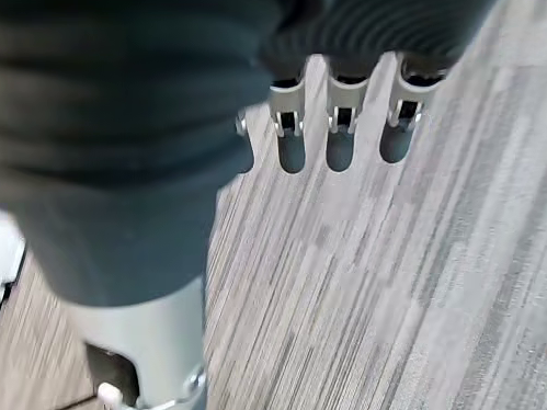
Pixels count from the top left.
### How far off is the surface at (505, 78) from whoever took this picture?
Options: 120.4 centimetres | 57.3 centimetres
57.3 centimetres

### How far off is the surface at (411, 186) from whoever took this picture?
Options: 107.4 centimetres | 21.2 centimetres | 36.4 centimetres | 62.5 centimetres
62.5 centimetres

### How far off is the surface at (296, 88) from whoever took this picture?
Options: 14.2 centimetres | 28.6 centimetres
14.2 centimetres

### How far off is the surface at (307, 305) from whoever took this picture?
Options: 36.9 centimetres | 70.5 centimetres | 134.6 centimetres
70.5 centimetres

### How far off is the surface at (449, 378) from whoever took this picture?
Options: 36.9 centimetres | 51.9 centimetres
51.9 centimetres

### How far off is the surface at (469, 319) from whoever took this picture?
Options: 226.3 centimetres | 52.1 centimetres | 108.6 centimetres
52.1 centimetres

